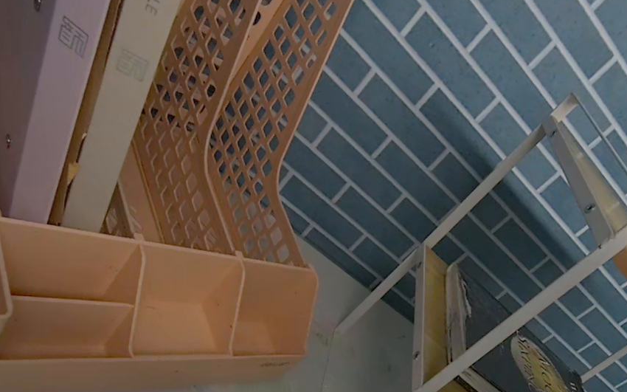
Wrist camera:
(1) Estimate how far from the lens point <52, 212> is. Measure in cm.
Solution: 35.9 cm
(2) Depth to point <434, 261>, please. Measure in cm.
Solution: 51.3 cm
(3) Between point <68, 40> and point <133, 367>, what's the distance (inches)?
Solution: 8.1 in
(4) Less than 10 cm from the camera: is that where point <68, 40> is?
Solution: nope
